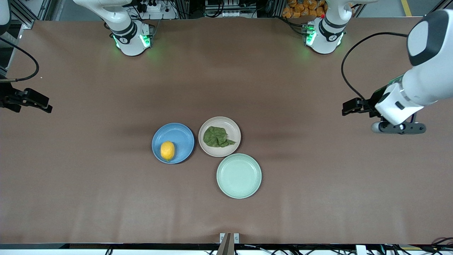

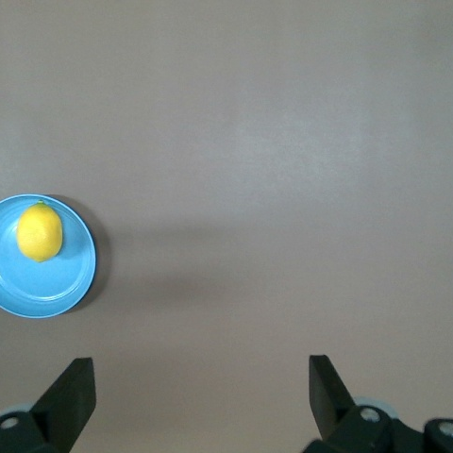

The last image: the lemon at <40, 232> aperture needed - 0.074 meters.
